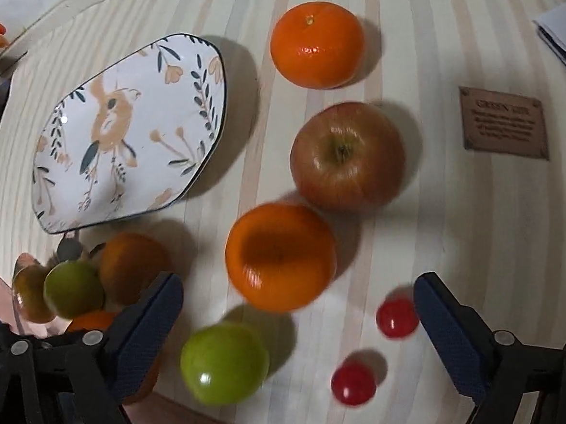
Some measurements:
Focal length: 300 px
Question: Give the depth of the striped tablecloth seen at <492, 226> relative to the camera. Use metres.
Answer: 0.163 m

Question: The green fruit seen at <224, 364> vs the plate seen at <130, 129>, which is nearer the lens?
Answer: the green fruit

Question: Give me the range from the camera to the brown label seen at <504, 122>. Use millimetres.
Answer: 170 mm

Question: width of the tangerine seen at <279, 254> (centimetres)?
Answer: 6.0 cm

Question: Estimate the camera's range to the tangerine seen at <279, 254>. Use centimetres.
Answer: 14.7 cm

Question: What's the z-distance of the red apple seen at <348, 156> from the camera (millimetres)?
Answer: 134 mm

